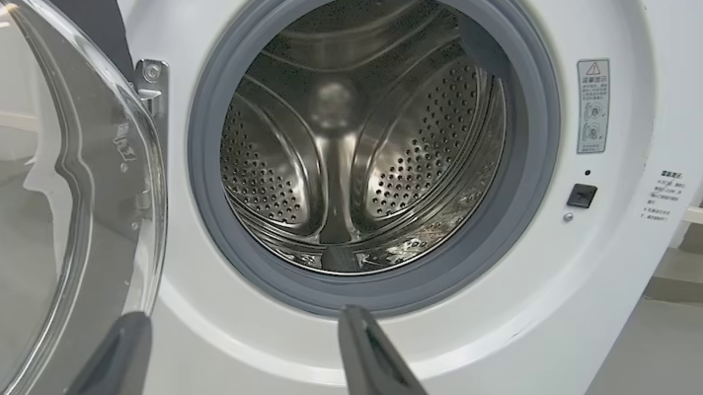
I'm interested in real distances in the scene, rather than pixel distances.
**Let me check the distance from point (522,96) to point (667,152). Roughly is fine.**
0.13m or so.

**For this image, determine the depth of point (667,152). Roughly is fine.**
Approximately 0.45m.

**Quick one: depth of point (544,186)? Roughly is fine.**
Roughly 0.47m.

